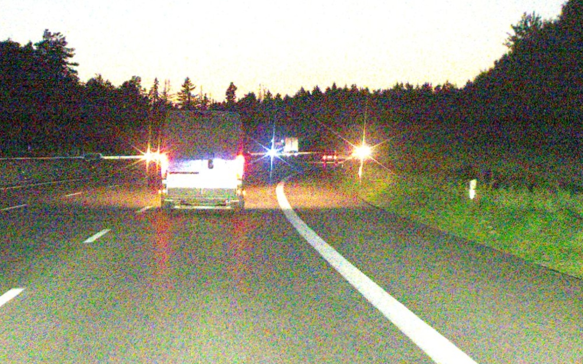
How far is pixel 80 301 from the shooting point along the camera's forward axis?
20.1 m

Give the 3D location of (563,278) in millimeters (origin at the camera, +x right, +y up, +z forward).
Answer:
(3343, -1178, 24961)

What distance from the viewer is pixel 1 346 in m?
15.6

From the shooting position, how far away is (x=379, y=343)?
16.3 m

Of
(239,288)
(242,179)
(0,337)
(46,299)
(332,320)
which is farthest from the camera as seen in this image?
(242,179)

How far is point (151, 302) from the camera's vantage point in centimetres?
2031

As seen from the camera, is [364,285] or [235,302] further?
[364,285]

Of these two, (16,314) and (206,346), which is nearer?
(206,346)

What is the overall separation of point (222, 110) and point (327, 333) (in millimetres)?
29703

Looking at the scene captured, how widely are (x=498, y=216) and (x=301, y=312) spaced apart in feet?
62.3

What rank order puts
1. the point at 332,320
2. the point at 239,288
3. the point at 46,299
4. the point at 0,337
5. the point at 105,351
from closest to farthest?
the point at 105,351
the point at 0,337
the point at 332,320
the point at 46,299
the point at 239,288

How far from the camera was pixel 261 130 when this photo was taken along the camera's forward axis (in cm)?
4672

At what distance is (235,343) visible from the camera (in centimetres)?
1607

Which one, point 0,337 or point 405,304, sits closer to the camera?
point 0,337

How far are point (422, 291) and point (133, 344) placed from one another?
6.83m

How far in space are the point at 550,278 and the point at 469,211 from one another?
16.2m

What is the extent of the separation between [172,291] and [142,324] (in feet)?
12.9

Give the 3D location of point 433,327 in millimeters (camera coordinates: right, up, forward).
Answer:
(1242, -1265, 17746)

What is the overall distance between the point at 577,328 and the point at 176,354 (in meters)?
4.24

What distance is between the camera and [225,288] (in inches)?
885

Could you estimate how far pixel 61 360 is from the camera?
48.0ft

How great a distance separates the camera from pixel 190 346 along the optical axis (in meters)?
15.6

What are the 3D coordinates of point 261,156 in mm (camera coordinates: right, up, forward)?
(-706, 584, 46780)
